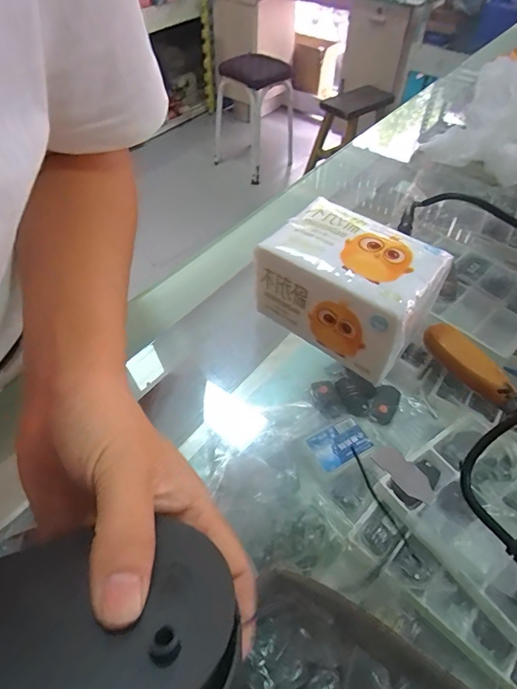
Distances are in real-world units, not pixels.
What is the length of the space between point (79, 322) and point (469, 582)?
0.464 meters

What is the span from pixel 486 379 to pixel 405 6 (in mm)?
1989

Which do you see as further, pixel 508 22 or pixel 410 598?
pixel 508 22

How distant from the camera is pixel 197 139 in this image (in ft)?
7.227

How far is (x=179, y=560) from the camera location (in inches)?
5.80

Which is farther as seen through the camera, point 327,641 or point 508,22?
point 508,22

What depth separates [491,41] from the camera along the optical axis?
1232 millimetres

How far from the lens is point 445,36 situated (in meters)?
1.513

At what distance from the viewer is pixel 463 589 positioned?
0.446 m

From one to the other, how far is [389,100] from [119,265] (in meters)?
1.971

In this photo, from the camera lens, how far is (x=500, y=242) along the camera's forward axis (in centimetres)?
69.5

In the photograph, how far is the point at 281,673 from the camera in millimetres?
393

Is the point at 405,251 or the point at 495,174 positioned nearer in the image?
the point at 405,251

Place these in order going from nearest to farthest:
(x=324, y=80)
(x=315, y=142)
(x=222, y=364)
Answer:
(x=222, y=364), (x=315, y=142), (x=324, y=80)

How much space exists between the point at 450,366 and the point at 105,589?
274 mm

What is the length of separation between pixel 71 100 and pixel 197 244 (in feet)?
7.269

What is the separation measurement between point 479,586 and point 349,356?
1.044 feet

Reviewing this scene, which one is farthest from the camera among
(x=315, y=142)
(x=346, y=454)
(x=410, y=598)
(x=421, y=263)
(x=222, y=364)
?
(x=315, y=142)

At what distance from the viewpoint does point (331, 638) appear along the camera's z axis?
41.1cm

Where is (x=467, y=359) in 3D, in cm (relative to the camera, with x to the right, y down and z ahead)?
(15.0, 1.1, 30.2)

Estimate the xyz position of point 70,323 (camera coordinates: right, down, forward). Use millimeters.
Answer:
(-94, -11, 212)

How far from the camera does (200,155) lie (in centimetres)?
221.8

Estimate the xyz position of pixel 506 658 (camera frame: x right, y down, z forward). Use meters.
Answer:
(0.246, 0.312, 0.419)
